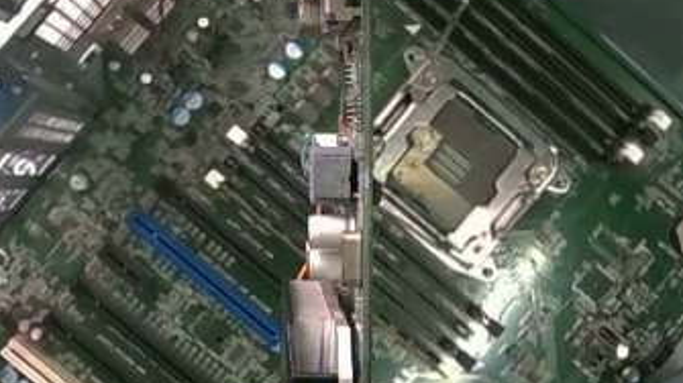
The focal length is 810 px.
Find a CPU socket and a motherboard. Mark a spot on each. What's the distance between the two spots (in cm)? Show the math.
CPU socket: at (459, 176), depth: about 38.2 cm
Motherboard: at (563, 225), depth: about 38.6 cm
Gap across the image: about 5.6 cm
Depth gap = 38.6 - 38.2 = 0.4 cm
Distance = sqrt(gap across the image^2 + depth gap^2) = sqrt(5.6^2 + 0.4^2) = 5.6 cm
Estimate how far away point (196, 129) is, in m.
0.379
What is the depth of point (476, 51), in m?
0.382
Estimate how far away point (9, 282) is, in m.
0.379
